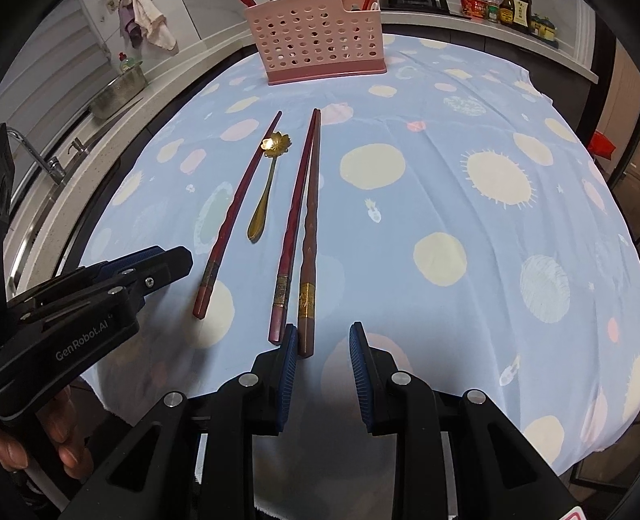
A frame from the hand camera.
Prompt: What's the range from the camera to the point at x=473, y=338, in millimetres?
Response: 110 millimetres

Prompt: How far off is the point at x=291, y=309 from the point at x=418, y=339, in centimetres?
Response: 7.1 centimetres

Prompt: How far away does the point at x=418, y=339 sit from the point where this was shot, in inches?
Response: 4.6 inches

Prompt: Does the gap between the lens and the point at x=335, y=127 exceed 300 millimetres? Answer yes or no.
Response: No

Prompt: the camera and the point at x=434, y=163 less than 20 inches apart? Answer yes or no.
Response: Yes

